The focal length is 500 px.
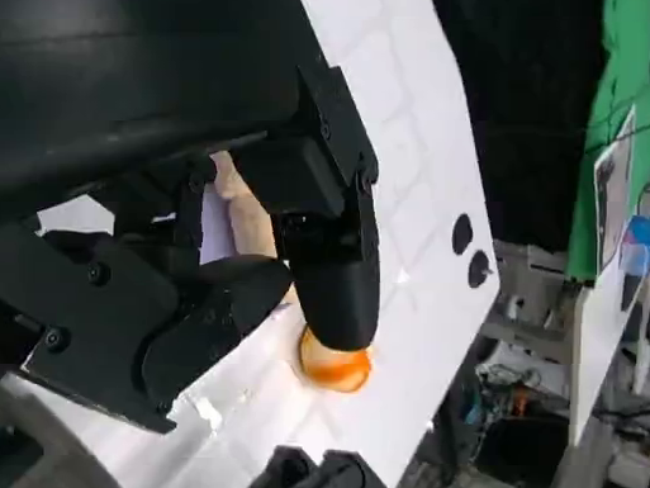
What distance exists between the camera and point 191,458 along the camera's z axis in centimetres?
38.0

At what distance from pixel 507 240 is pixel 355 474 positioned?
2.840ft

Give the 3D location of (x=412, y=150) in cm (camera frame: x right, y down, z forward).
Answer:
(9.5, -10.3, 55.3)

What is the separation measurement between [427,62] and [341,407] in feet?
1.264

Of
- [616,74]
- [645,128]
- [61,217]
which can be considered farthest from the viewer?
[645,128]

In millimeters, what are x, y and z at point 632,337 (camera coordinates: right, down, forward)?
(1430, 439, 2351)

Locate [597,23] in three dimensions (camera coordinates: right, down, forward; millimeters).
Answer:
(395, -322, 732)

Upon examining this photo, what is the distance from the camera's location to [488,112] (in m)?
0.901

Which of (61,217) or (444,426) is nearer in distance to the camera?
(61,217)

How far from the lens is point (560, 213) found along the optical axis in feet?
3.092

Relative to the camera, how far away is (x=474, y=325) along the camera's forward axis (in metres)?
0.771

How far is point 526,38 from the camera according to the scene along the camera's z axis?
0.794 m

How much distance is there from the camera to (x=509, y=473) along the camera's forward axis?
2.282m

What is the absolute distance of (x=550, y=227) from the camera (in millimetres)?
971

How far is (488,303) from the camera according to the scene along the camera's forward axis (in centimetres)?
79.9

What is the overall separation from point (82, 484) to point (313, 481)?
1.010 meters

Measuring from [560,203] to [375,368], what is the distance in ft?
1.853

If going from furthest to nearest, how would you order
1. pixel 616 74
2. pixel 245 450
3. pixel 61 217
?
pixel 616 74 → pixel 245 450 → pixel 61 217

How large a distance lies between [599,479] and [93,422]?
5.516m

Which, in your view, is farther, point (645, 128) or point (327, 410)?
point (645, 128)

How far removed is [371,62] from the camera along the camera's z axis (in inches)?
18.63

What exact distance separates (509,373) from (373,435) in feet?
6.342

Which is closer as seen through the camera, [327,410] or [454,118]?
[327,410]
